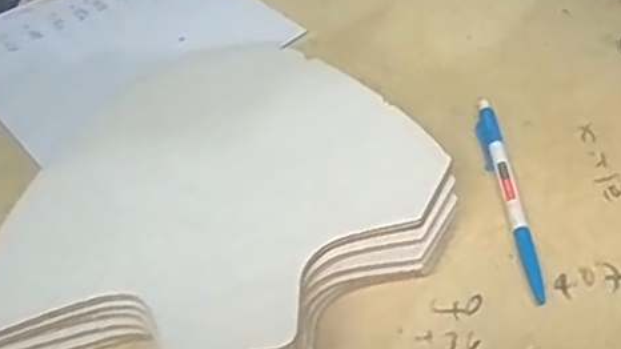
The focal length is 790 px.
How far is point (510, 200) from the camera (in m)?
0.44
